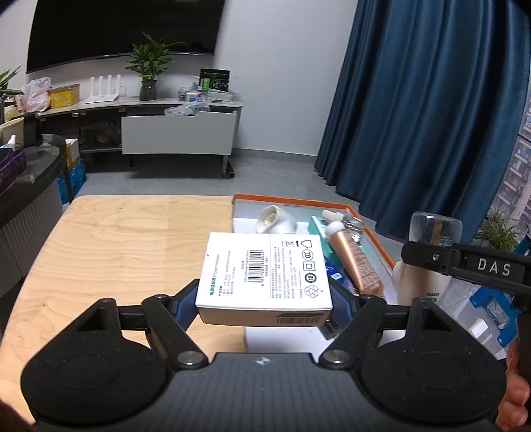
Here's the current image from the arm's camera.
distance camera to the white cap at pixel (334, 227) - 0.366 m
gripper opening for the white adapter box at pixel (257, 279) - 0.069 m
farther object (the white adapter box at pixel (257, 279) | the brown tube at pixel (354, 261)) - the brown tube
